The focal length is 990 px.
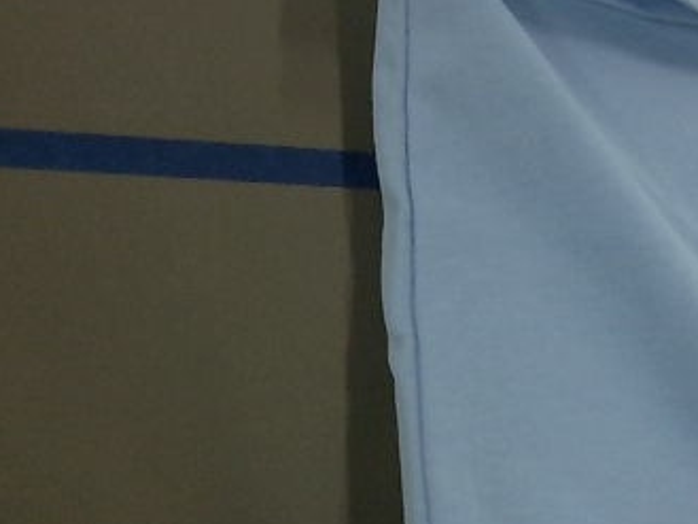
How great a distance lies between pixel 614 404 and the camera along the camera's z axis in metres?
0.223

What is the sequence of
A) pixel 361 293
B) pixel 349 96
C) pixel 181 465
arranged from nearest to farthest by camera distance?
pixel 181 465 → pixel 361 293 → pixel 349 96

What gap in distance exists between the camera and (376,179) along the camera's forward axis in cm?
24.6

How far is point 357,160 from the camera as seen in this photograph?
0.247m

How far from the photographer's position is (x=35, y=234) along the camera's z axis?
229 mm

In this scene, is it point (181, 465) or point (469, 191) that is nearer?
point (181, 465)

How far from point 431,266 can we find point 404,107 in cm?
4.4

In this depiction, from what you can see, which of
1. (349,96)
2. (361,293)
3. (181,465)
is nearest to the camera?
(181,465)

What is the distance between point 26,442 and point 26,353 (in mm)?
20

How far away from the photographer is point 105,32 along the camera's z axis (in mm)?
254

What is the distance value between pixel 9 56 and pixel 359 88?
8.6cm

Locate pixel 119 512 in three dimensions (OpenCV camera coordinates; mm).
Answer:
(-47, 52, 205)

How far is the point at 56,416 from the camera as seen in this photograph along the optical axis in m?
0.212

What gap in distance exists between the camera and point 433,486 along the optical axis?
0.210m

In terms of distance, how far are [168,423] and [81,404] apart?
0.062 feet

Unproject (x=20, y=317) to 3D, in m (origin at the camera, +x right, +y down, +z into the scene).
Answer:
(-0.072, 0.012, 0.221)

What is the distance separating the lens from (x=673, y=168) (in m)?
0.255

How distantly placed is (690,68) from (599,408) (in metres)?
0.105

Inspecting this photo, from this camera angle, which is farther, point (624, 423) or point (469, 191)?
point (469, 191)

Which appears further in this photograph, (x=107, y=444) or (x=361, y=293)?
(x=361, y=293)

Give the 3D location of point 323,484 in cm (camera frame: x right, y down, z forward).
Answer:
(-0.5, 4.8, 21.2)

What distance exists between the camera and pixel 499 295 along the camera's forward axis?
0.231 m
